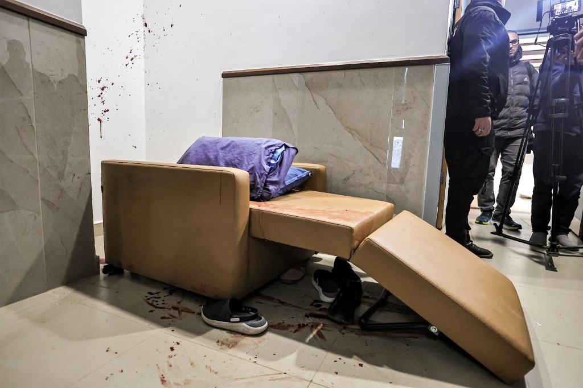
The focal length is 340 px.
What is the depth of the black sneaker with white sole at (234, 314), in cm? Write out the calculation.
Edge pixels: (201, 308), (267, 324)
Physical size across the view: about 25.0 cm
Size in pixels = sqrt((267 - 201)^2 + (324 - 308)^2) = 68 px
Depth = focal length * physical size / size in pixels = 340 * 25.0 / 68 = 125.0 cm
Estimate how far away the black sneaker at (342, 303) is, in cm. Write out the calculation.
Edge pixels: (353, 280), (338, 324)
Physical size across the view: about 18.6 cm
Size in pixels = sqrt((353 - 338)^2 + (324 - 280)^2) = 46 px
Depth = focal length * physical size / size in pixels = 340 * 18.6 / 46 = 137.5 cm
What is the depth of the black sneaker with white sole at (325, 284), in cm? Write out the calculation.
Edge pixels: (316, 269), (332, 302)
Physical size across the view: about 16.5 cm
Size in pixels = sqrt((332 - 316)^2 + (302 - 269)^2) = 37 px
Depth = focal length * physical size / size in pixels = 340 * 16.5 / 37 = 151.6 cm
